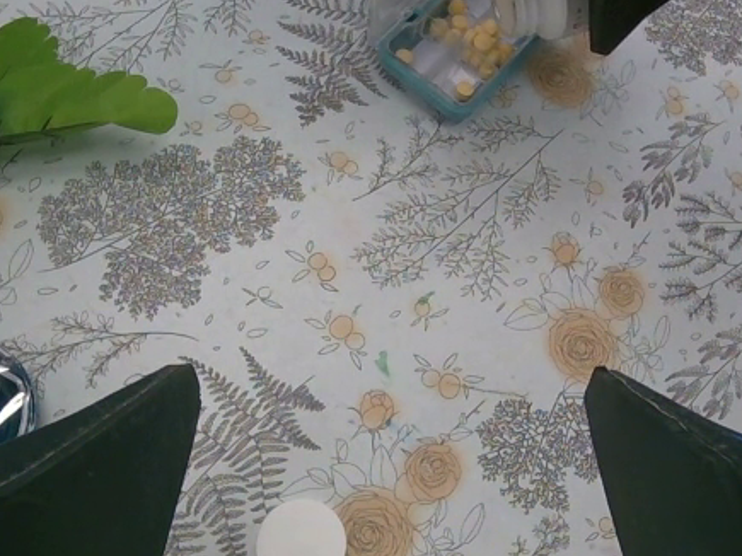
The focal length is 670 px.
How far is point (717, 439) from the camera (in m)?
0.100
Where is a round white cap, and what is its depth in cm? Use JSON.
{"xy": [301, 539], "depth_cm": 29.4}
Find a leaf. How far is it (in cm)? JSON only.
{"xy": [24, 41], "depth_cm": 34.2}
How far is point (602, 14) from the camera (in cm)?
33.2
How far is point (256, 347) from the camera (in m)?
0.321
